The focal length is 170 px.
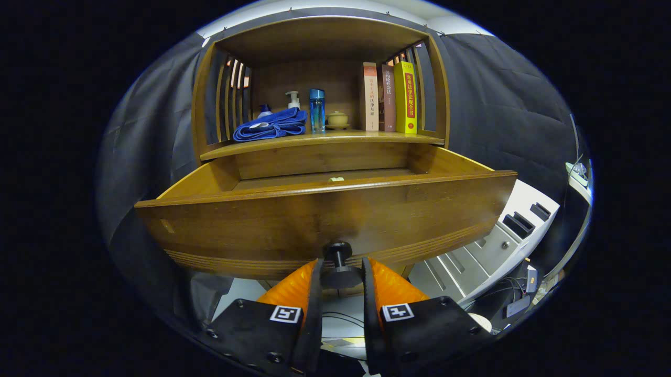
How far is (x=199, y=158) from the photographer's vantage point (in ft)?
0.901

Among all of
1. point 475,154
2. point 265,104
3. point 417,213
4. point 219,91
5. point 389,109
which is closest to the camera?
point 417,213

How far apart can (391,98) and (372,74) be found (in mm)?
112

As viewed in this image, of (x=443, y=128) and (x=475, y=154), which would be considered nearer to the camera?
(x=443, y=128)

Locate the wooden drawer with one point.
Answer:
(325, 220)

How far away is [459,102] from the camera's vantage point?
757 millimetres

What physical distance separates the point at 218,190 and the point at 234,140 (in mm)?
209

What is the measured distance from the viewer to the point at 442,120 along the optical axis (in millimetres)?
308

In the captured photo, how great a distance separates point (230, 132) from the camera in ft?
1.332

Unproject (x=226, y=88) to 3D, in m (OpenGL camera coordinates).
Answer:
(-0.338, 0.364, -0.316)

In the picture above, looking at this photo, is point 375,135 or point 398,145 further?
point 398,145

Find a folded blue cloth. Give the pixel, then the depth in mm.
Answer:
(272, 125), 359 mm

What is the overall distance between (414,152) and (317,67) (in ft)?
1.748

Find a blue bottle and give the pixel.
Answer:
[317, 108]

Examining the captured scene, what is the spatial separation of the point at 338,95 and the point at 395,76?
0.247 metres

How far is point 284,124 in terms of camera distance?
0.370m

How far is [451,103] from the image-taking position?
0.766 metres

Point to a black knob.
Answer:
(339, 264)

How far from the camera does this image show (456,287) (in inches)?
14.89

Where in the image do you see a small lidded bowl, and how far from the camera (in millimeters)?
(337, 119), 530 millimeters

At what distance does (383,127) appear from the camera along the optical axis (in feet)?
1.595

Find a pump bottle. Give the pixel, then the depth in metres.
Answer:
[292, 99], 0.520 metres

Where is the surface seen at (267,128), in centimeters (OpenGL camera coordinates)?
(-18.1, 19.2, -36.7)
